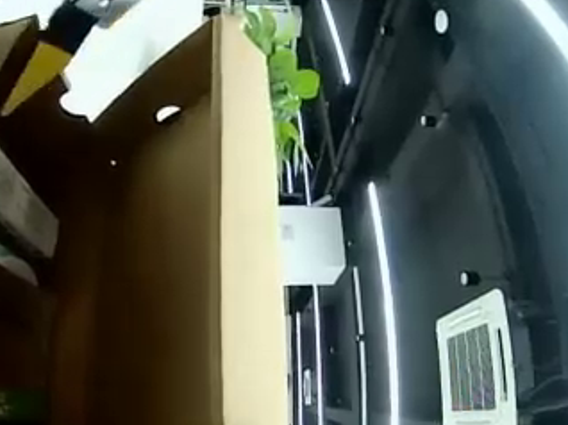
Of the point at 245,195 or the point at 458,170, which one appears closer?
the point at 245,195

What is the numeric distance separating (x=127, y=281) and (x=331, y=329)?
5123 mm

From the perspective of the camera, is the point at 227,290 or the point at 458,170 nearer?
the point at 227,290

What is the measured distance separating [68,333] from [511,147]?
112.69 inches

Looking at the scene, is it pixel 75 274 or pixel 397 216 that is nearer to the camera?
pixel 75 274

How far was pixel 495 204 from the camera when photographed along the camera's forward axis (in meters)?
2.514

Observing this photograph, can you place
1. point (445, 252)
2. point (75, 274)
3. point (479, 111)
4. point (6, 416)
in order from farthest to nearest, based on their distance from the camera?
point (445, 252) → point (479, 111) → point (75, 274) → point (6, 416)

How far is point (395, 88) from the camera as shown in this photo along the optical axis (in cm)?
397.4

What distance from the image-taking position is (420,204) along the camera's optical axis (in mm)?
3501

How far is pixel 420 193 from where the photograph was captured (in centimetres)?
352.5

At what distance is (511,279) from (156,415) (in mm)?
2707

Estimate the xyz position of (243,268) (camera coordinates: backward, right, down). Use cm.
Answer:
(-13.0, -1.4, 2.0)

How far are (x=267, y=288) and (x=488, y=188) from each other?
2.936 m

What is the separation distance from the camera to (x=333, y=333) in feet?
16.483

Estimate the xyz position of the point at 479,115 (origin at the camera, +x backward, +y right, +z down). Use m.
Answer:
(-2.692, 1.583, -0.840)

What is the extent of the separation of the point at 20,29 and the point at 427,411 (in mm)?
3652

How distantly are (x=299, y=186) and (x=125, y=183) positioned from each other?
5.050 metres

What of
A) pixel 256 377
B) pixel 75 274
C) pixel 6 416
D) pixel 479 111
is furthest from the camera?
pixel 479 111

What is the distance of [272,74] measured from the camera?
2.229ft

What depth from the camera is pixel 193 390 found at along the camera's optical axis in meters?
0.161

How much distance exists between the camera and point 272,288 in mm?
139

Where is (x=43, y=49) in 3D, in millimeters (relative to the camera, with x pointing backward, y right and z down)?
(-149, -114, -89)

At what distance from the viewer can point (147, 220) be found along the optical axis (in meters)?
0.234
